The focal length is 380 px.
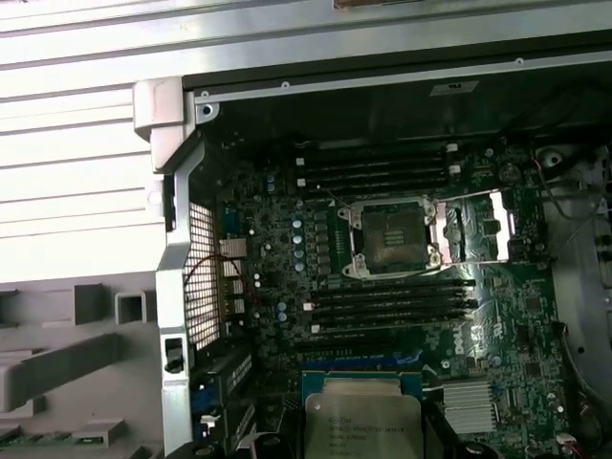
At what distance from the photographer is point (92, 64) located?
0.41 meters

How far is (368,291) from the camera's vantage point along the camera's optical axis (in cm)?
35.0

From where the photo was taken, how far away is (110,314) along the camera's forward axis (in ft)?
1.26

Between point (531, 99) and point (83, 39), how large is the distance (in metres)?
0.45

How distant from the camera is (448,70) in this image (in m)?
0.22

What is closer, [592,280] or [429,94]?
[429,94]

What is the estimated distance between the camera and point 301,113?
0.26 metres

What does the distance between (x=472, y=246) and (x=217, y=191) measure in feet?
0.77

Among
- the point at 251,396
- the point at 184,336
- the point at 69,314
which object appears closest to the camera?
the point at 184,336

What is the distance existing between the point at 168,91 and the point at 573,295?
0.39 meters

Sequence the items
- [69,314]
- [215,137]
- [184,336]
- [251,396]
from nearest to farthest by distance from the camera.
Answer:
[184,336], [215,137], [251,396], [69,314]

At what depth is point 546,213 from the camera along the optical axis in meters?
0.35

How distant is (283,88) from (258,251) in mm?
175

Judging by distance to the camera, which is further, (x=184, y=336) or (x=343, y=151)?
(x=343, y=151)

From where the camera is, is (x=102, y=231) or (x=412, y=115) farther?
(x=102, y=231)

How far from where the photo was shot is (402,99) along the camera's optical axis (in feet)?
0.81

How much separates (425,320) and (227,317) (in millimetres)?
179

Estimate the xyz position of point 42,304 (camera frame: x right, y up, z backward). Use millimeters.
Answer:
(-272, -72, -390)

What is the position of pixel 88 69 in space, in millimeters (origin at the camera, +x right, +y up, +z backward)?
(-237, 182, -412)

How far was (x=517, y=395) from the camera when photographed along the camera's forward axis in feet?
1.11

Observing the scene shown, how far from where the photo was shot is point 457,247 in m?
0.35

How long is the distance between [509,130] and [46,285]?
0.48 m

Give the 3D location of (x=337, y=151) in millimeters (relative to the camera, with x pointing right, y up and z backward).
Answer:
(31, 79, -358)
